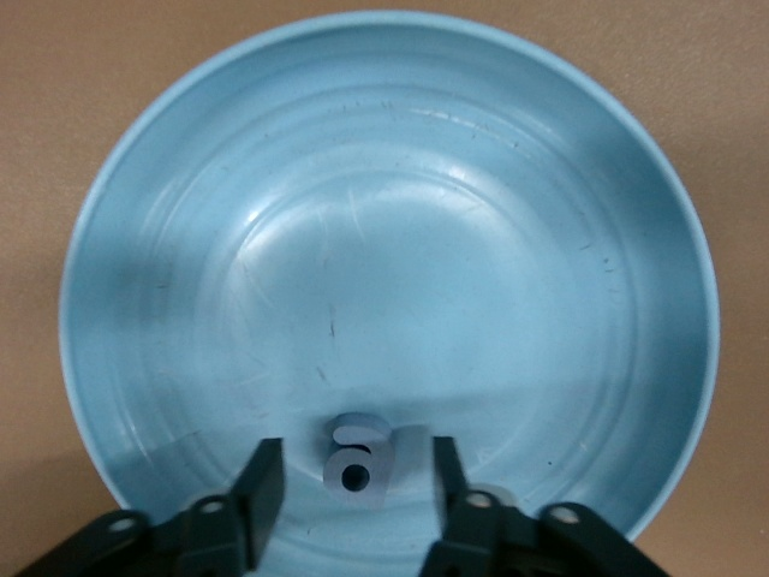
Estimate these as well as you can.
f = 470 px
Which way should you move, and how far in each direction, so you point directly at the blue letter at 358,452?
0.1 centimeters to the right, 0.3 centimeters up.

